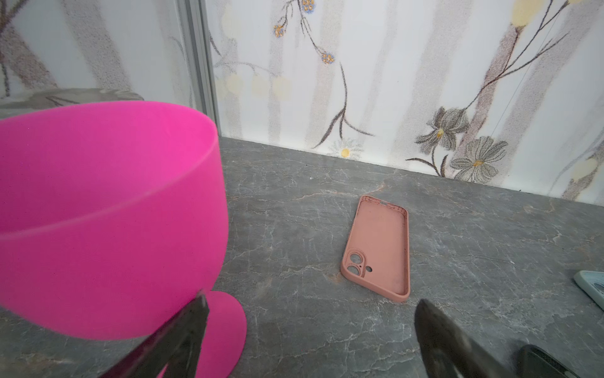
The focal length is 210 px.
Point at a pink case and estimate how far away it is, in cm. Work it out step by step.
Location: (374, 265)
Edge pixels: (348, 238), (408, 256)
Size in the image = sqrt((408 - 348)**2 + (256 - 238)**2) = 63 px
Real size ~ 7.6 cm
Depth = focal length * real size / size in the image = 210 * 7.6 / 63 = 25.3 cm
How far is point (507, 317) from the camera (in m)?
0.219
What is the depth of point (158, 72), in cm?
34.6
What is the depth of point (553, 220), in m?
0.365
